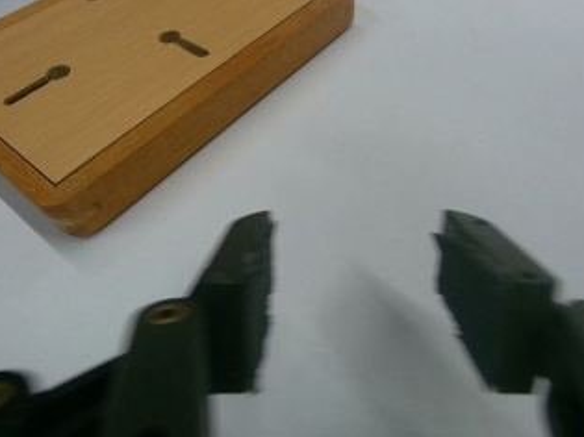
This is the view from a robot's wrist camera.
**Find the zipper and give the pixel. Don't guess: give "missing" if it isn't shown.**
missing

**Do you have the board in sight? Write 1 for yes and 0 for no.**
1

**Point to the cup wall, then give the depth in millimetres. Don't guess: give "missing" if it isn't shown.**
missing

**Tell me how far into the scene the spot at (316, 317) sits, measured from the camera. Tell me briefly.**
It's about 128 mm away.

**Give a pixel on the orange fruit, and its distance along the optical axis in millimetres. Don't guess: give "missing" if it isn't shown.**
missing

